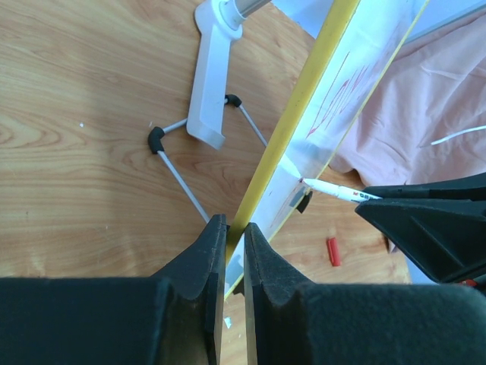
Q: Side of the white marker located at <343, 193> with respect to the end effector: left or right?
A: right
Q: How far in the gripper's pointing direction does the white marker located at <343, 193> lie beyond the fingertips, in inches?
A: approx. 2.9 in
